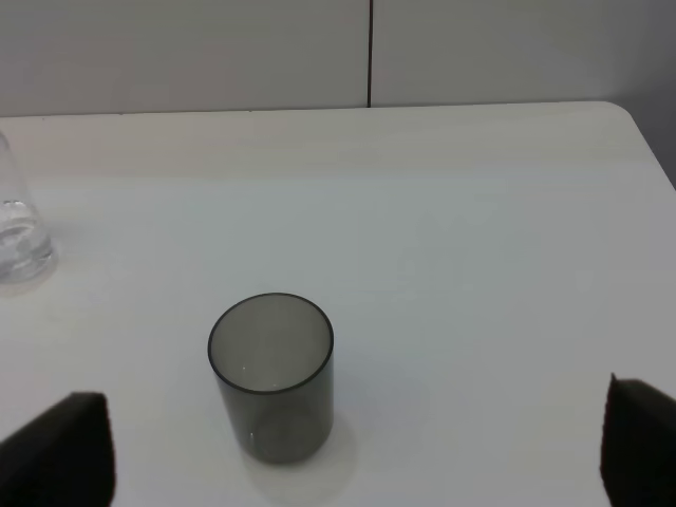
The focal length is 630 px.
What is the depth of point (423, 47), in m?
0.643
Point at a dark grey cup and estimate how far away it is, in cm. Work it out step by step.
Pixel: (270, 343)
Edge pixels: (270, 294), (270, 462)
Size in pixels = 462 − 294 = 168 px
Real size ≈ 10.5 cm
Distance from the camera = focal length × real size / size in pixels = 630 × 10.5 / 168 = 39.4 cm
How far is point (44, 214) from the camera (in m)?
0.578
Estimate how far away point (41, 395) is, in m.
0.444
